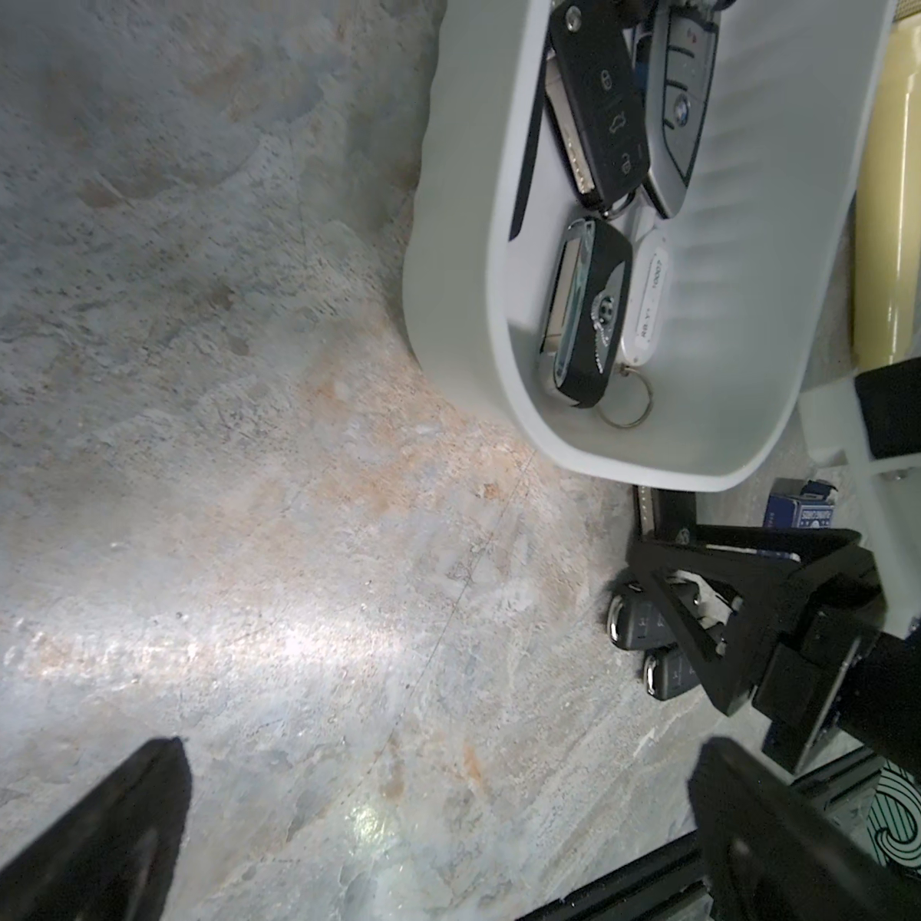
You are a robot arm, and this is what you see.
Taken left-right from the claw, the black car key at (595, 100) is located 5.7 cm right.
The TCP, moving up or down in the tool frame to center on the black car key at (595, 100), needs to go 11.4 cm up.
The approach-axis offset between the TCP and the black car key at (595, 100) is 15.5 cm.
